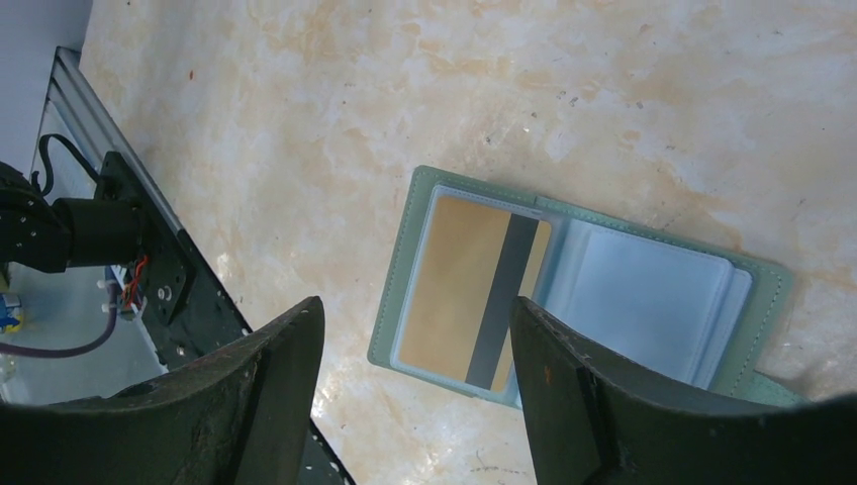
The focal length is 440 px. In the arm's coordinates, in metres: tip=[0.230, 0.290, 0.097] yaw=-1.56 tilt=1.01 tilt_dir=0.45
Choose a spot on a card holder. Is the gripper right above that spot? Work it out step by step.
Card holder: pixel (495, 243)
Where the gripper would land: (496, 291)
Gap right in the image ≈ 0.000 m
Gap up in the image ≈ 0.022 m
Image right, in the arm's axes = (cos(yaw), sin(yaw)) = (cos(-1.56), sin(-1.56)) = (0.011, -1.000)
Image up, in the arm's axes = (-sin(yaw), cos(yaw)) = (1.000, 0.011)
Move = gap right × image right + gap up × image up = 0.000 × (0.011, -1.000) + 0.022 × (1.000, 0.011) = (0.022, 0.000) m
Goal = tip + move = (0.230, 0.290) + (0.022, 0.000) = (0.252, 0.290) m
Distance to move = √(0.022² + 0.000²) = 0.022 m
Lined up (within 0.02 m)? 0.022 ≥ 0.02, so no
